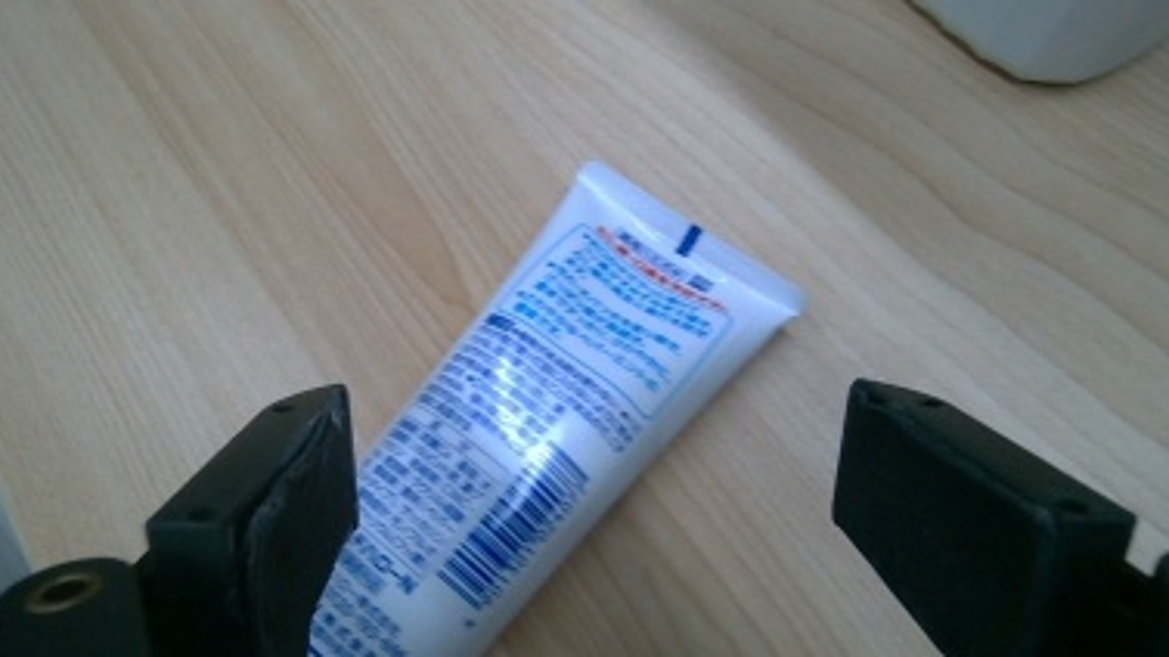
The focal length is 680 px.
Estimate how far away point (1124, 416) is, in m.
0.144
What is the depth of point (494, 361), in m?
0.145
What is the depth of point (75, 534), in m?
0.160
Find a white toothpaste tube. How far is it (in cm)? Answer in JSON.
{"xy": [637, 308], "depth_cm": 14.6}
